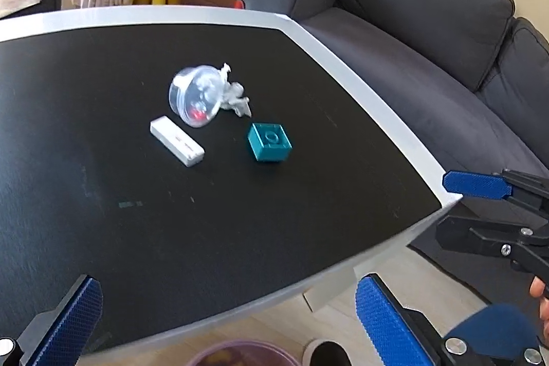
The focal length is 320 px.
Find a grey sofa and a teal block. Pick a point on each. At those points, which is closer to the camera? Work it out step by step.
Grey sofa: at (406, 15), depth ≈ 86.8 cm
Teal block: at (270, 142), depth ≈ 29.6 cm
Compare the depths: 29.6 < 86.8
Closer to the camera: teal block
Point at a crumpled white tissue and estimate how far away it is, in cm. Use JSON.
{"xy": [237, 94], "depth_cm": 33.4}
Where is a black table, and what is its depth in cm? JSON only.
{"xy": [20, 205], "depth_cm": 20.9}
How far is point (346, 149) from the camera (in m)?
0.36
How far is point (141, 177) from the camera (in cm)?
25.7
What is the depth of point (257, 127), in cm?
30.2
